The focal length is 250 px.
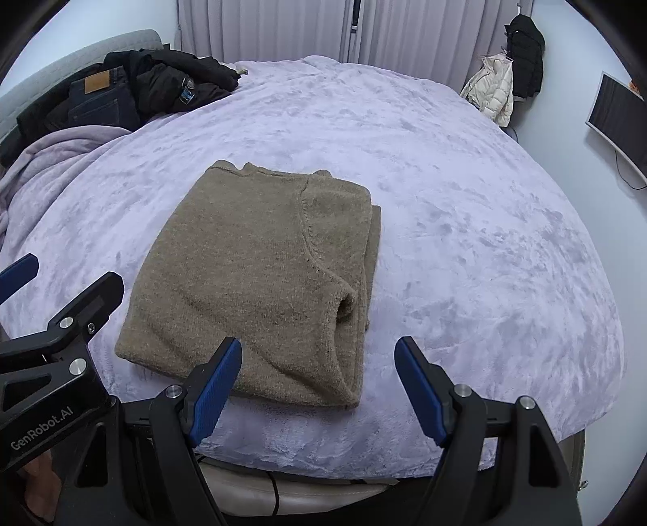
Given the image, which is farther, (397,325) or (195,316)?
(397,325)

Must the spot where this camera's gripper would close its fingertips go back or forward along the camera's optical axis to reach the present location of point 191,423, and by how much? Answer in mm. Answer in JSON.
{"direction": "back", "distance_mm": 70}

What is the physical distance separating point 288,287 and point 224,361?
3.72 inches

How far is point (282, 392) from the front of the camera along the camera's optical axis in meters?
0.15

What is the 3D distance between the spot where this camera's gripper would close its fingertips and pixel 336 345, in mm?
31

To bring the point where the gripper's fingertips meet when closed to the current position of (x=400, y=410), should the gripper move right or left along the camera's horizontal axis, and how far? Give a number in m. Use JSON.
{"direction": "right", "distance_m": 0.066}

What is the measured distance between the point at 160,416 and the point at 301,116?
0.60m

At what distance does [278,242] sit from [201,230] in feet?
0.25

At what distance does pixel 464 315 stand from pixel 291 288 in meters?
0.17

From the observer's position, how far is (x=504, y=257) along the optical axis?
259mm

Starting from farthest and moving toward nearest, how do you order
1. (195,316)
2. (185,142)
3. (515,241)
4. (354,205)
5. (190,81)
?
(190,81)
(185,142)
(515,241)
(354,205)
(195,316)

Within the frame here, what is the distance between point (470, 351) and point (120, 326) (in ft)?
1.12

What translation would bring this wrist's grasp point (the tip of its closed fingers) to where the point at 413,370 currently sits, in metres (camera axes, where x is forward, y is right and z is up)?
(-0.040, 0.037, -0.001)

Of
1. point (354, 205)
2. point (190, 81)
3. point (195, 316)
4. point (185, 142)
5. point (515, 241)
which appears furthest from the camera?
point (190, 81)

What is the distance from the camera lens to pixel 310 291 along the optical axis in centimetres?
18.0

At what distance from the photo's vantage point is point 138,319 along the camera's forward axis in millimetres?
158

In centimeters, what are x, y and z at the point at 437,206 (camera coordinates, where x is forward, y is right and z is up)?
(31.2, 17.0, 9.9)

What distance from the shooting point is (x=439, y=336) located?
0.20 meters

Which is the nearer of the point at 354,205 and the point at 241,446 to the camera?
the point at 241,446

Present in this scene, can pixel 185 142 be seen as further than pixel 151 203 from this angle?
Yes

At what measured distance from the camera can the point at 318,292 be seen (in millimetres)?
176

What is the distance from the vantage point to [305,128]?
0.45 meters

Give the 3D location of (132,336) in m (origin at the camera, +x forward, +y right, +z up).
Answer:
(0.153, -0.147, -0.048)

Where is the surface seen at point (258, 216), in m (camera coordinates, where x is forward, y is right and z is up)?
(0.245, -0.060, 0.061)

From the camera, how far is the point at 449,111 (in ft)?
2.15

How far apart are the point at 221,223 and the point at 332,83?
83.2 cm

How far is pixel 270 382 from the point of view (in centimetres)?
15.2
